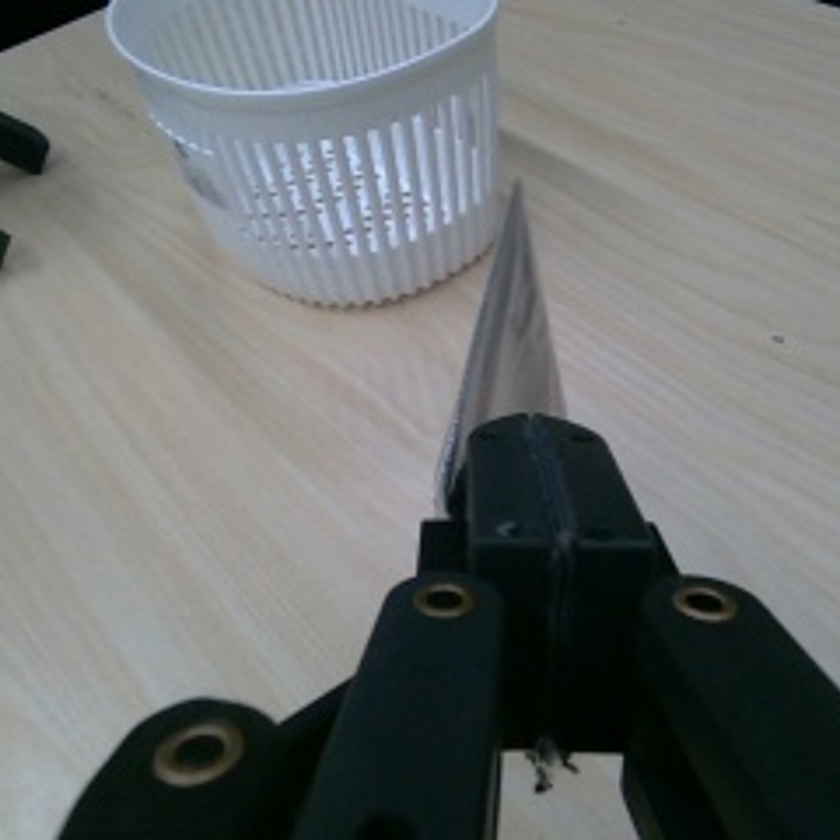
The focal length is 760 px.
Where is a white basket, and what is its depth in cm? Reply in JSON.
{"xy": [316, 96], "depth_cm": 24.1}
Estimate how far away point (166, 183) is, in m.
0.395
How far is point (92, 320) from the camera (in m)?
0.336
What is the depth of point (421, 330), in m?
0.312
